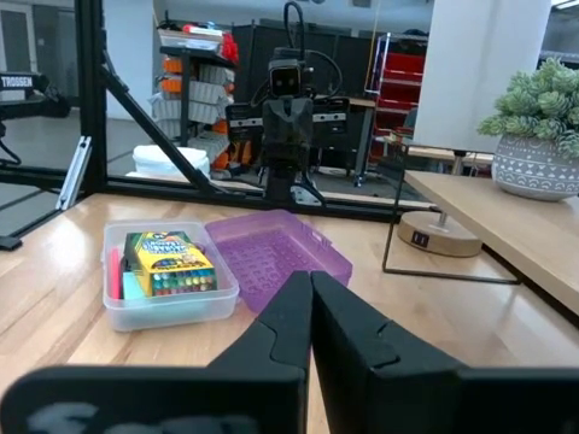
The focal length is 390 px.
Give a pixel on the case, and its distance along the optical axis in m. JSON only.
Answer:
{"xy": [173, 303], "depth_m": 0.363}

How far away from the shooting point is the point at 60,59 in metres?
4.200

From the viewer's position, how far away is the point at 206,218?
26.20 inches

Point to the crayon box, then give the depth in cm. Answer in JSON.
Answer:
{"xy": [168, 264], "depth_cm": 39.8}

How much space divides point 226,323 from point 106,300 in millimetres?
117

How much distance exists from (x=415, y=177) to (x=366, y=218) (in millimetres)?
282

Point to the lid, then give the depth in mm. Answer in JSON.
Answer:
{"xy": [280, 256], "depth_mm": 549}

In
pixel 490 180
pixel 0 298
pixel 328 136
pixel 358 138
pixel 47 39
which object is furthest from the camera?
pixel 47 39

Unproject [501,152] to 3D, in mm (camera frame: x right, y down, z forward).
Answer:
(232, -71, 439)

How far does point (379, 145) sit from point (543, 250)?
3.552 m

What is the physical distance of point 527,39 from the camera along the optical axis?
0.534 metres

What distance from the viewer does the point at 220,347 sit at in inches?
13.99

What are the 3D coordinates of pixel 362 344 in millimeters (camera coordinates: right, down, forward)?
(12, 21, 66)

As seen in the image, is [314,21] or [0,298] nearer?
[0,298]

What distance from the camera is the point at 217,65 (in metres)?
2.651

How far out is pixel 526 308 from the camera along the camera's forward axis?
50.3cm

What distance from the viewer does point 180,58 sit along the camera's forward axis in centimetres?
247.0

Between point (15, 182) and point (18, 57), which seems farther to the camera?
point (18, 57)

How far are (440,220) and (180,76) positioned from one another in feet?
7.372

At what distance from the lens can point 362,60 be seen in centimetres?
404.1
